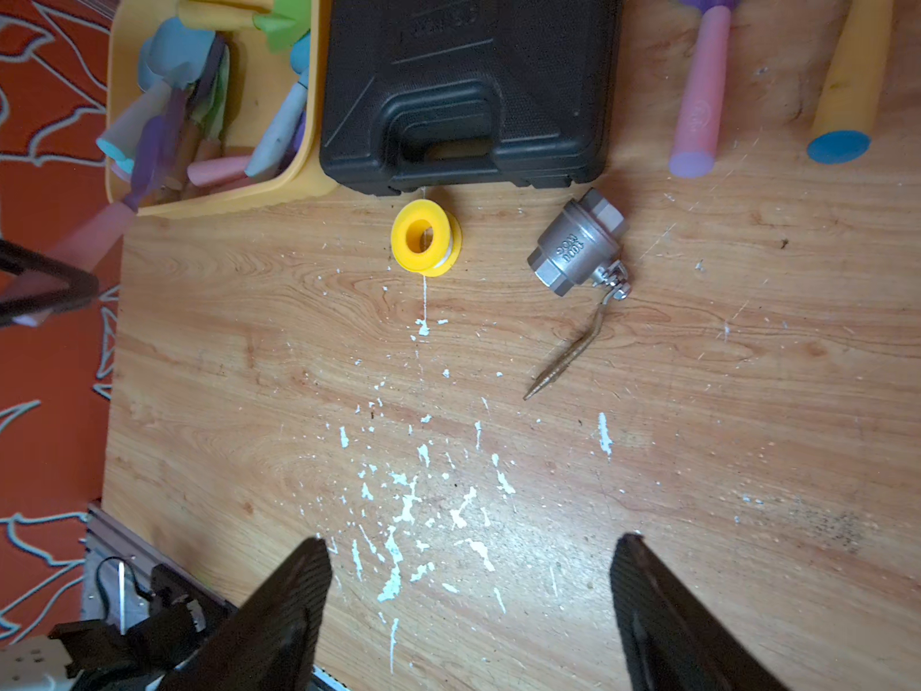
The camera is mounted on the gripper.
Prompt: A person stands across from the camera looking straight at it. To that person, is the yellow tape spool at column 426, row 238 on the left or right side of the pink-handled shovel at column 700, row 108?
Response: Right.

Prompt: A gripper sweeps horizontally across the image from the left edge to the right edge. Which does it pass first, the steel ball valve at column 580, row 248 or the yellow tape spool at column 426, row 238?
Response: The yellow tape spool.

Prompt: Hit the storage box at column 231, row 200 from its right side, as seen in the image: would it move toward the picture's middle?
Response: No.

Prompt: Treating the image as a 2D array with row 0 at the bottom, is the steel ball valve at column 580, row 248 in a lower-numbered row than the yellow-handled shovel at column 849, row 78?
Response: Yes.

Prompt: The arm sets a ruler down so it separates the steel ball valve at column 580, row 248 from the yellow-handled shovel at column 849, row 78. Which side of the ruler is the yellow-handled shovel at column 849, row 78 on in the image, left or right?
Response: Right.

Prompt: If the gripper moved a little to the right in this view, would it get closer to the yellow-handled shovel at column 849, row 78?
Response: Yes.

